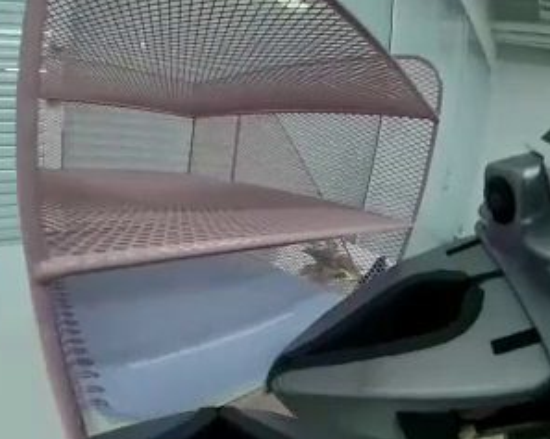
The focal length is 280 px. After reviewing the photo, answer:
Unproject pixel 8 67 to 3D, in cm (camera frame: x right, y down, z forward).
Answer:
(-43.5, -29.0, 32.8)

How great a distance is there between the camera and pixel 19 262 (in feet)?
1.122

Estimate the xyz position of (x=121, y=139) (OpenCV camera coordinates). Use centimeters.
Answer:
(-30.2, -17.2, 51.0)

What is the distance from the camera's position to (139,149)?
542 millimetres

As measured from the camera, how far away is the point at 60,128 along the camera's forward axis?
41.4cm

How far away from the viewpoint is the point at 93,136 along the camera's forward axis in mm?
467

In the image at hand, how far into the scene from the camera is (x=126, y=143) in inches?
20.50

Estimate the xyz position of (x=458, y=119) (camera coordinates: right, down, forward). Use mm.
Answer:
(1314, -731, 1891)

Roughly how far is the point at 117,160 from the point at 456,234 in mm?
2915

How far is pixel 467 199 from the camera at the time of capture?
8.309ft

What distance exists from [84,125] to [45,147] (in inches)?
3.38

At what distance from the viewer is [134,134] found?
525mm

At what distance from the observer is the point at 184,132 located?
59.9 centimetres

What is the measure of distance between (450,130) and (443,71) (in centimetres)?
41.2

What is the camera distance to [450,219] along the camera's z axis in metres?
2.272
